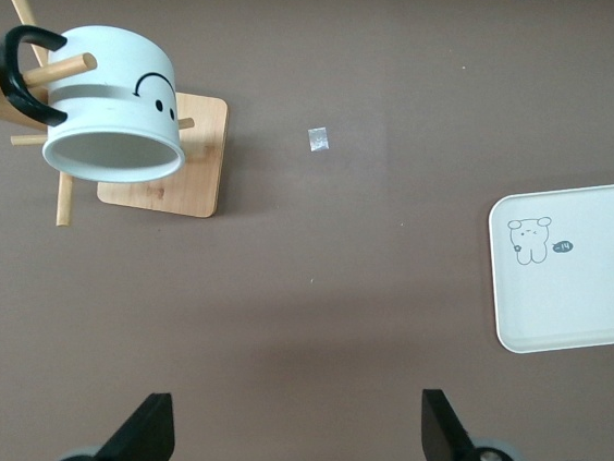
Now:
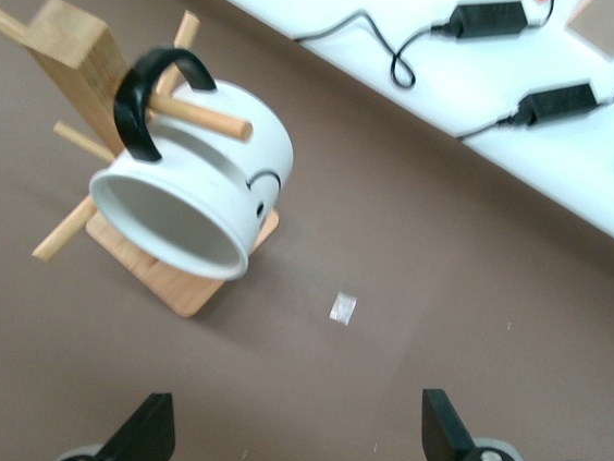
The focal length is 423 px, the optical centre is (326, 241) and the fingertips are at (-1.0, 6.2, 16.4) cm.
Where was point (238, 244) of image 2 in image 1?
[160, 138]
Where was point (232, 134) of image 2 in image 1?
[83, 68]
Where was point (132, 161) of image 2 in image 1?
[53, 129]
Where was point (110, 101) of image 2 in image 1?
[5, 99]
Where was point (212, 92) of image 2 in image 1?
[66, 43]
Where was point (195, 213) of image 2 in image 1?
[117, 135]
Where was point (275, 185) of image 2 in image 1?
[160, 80]
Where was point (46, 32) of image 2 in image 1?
out of view
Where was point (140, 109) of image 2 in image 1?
[24, 91]
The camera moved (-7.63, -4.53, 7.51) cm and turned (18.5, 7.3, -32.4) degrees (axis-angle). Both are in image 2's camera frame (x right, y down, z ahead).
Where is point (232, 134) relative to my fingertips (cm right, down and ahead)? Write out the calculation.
Same point in image 1: (83, 68)
Lens distortion: small
With the camera's turn undone = (83, 68) rotated by (-18.5, -7.3, 32.4) degrees = (134, 92)
Shift in x = 134 - 232 = -98 px
Pixels from centre = 134 - 326 = -192 px
Depth = (focal length * move right - pixels from centre * move ahead) / shift = (423 * (-7.63) - (-192) * 7.51) / (-98) = (-3227.49 - (-1441.92)) / (-98) = -1785.57 / (-98) = 18.2 cm
Right of the camera = (x - centre x) * depth / focal length = (232 - 326) * 18.2 / 423 = -4.0 cm
Down from the camera = (y - centre y) * depth / focal length = (134 - 241) * 18.2 / 423 = -4.6 cm
Offset = (right, down, depth) - fingertips = (-4.0, -4.6, 18.2) - (-1.0, 6.2, 16.4) = (-3.0, -10.8, 1.8) cm
Is that point where the fingertips would close? no
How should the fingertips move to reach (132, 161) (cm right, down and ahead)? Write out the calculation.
Same point in image 1: (53, 129)
Lens distortion: small
With the camera's turn undone = (53, 129) rotated by (-18.5, -7.3, 32.4) degrees = (69, 117)
Shift in x = 69 - 132 = -63 px
Pixels from centre = 69 - 326 = -257 px
Depth = (focal length * move right - pixels from centre * move ahead) / shift = (423 * (-7.63) - (-257) * 7.51) / (-63) = (-3227.49 - (-1930.07)) / (-63) = -1297.42 / (-63) = 20.6 cm
Right of the camera = (x - centre x) * depth / focal length = (132 - 326) * 20.6 / 423 = -9.4 cm
Down from the camera = (y - centre y) * depth / focal length = (161 - 241) * 20.6 / 423 = -3.9 cm
Offset = (right, down, depth) - fingertips = (-9.4, -3.9, 20.6) - (-1.0, 6.2, 16.4) = (-8.4, -10.1, 4.2) cm
Is that point where the fingertips would close? no
